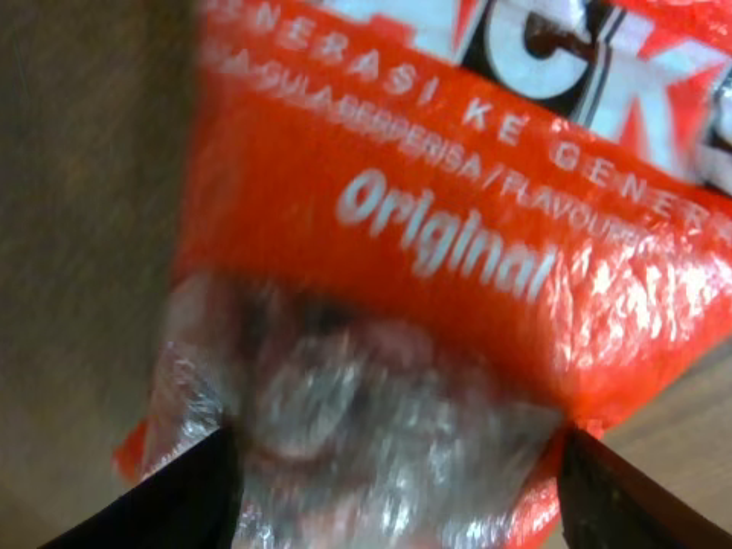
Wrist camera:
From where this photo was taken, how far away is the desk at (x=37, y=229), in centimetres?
12.6
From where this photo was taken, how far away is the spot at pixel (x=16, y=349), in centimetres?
14.8
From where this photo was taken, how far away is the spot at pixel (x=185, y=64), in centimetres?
10.0
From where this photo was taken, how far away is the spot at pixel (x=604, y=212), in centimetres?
8.6
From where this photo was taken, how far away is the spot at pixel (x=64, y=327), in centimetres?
14.0
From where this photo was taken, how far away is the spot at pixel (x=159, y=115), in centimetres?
10.6
